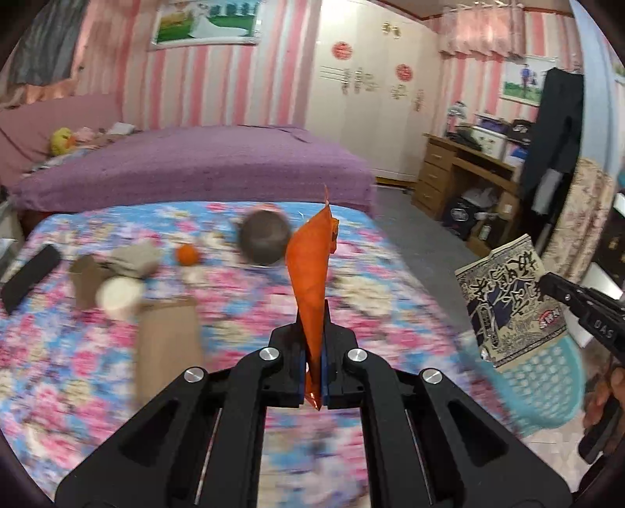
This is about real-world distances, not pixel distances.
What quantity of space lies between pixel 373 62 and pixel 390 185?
1444mm

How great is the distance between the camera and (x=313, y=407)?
161 mm

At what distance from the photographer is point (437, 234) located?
1747mm

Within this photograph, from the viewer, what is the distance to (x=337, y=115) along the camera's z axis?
213.4 cm

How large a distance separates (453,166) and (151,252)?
84.56 inches

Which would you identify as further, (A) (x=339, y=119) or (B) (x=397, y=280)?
(A) (x=339, y=119)

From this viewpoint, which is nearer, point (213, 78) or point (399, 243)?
point (399, 243)

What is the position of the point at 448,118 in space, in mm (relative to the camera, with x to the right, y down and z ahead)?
(1455, -1393, 2013)

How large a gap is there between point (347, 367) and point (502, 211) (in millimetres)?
1845

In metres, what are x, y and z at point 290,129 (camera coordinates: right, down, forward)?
(-0.202, -1.093, 2.034)

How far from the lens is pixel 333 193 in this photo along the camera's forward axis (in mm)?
1040

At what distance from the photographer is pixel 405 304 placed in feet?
0.887

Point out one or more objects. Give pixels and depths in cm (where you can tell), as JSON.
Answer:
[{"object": "paper cup", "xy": [116, 297], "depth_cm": 19.5}, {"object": "floral bedspread", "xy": [242, 313], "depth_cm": 23.6}, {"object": "orange snack wrapper", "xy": [313, 269], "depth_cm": 8.8}, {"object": "orange fruit", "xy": [187, 254], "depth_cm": 27.6}, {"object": "basket", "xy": [547, 387]}, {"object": "printed wrapper", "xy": [503, 297]}]

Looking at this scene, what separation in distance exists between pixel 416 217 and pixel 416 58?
1.913 metres

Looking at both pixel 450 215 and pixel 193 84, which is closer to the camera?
pixel 450 215

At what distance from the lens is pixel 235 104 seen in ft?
7.612

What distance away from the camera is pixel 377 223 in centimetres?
171.8

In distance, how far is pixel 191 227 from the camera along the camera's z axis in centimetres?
34.5
